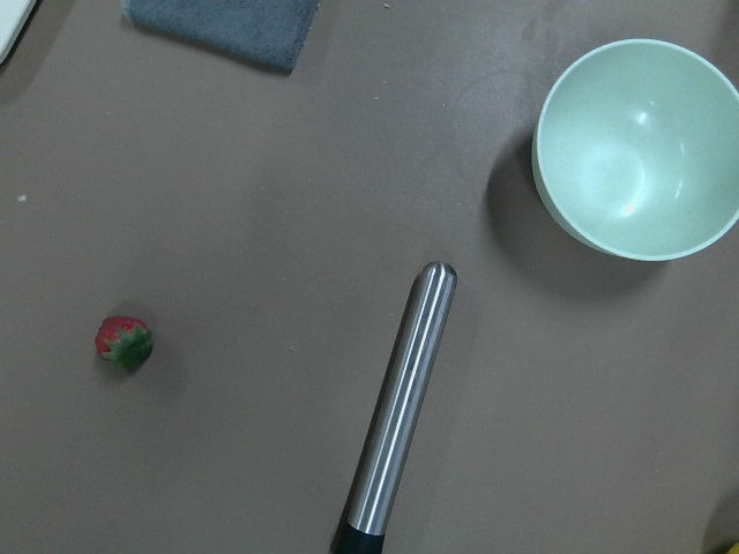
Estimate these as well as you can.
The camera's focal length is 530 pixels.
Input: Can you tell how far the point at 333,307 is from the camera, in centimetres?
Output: I'd estimate 35.4 cm.
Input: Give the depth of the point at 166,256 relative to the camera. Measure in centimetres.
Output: Roughly 35.3 cm from the viewpoint.
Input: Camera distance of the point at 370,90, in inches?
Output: Around 14.5 in.
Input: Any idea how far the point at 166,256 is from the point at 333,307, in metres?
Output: Looks like 0.115 m.
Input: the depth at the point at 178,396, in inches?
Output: About 13.6 in from the camera.
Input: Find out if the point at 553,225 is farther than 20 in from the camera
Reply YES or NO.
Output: NO.
